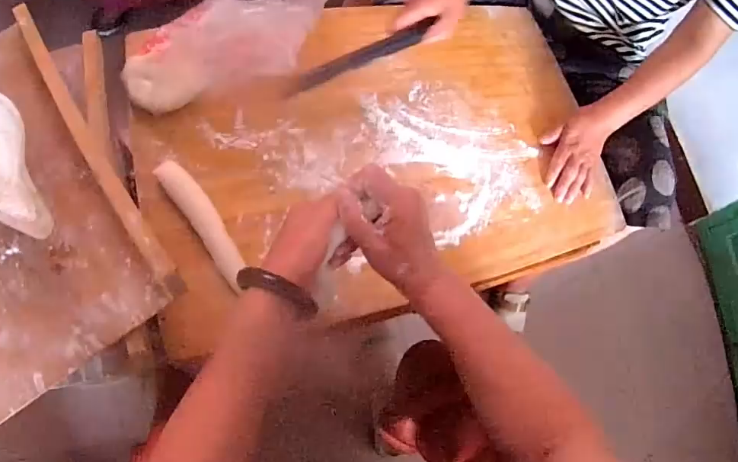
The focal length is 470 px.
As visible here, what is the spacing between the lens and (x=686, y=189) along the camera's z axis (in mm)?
1305

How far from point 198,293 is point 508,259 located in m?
0.397

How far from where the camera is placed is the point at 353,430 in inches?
36.36

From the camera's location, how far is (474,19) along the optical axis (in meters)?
0.704

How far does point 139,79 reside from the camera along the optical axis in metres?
0.502

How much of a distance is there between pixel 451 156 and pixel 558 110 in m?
0.244

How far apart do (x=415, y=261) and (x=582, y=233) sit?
39.2 centimetres

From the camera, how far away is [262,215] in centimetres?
53.8

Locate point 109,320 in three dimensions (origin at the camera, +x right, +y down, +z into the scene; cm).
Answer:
(-23.0, 8.4, 37.2)

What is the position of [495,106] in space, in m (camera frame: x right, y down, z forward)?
(0.194, -0.185, 0.680)

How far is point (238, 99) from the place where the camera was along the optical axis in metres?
0.553

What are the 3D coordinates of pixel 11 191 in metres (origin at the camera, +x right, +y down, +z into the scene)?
(-0.321, -0.029, 0.335)

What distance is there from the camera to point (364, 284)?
0.546 m

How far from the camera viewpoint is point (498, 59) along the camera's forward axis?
70.7 centimetres

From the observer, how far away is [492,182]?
0.634 meters

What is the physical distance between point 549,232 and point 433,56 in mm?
307
